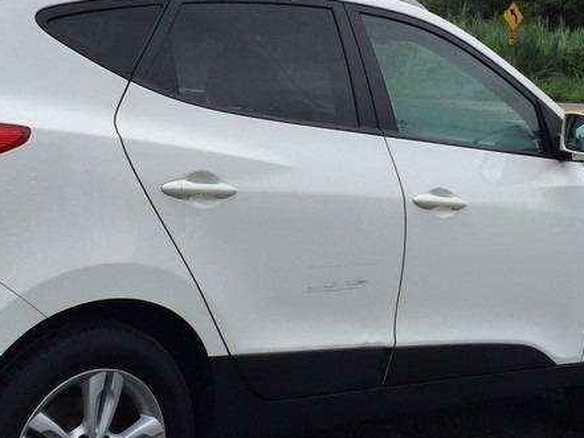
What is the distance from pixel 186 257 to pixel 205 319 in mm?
194

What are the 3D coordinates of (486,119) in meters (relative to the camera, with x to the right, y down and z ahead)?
(0.70, -0.36, 4.01)

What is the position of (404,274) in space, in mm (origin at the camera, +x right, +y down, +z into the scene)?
(353, 174, 3526)

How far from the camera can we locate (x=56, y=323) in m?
2.73

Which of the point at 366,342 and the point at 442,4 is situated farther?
the point at 442,4

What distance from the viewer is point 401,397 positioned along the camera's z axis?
366 centimetres

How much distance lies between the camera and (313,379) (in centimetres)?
333

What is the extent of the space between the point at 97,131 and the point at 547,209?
1882mm

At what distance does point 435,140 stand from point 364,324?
708mm

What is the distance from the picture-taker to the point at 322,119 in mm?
3406

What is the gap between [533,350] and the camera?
4.05 metres

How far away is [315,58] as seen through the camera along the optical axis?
350cm

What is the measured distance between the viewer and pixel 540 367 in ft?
13.5

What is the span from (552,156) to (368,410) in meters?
1.25

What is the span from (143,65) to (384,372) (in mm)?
1276

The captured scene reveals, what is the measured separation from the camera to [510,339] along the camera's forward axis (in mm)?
3945

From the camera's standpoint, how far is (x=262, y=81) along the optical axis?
10.8 feet

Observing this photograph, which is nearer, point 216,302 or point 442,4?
point 216,302

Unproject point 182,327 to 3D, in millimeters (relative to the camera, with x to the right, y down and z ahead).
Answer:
(-305, 299, 2997)

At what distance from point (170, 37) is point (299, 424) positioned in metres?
1.24
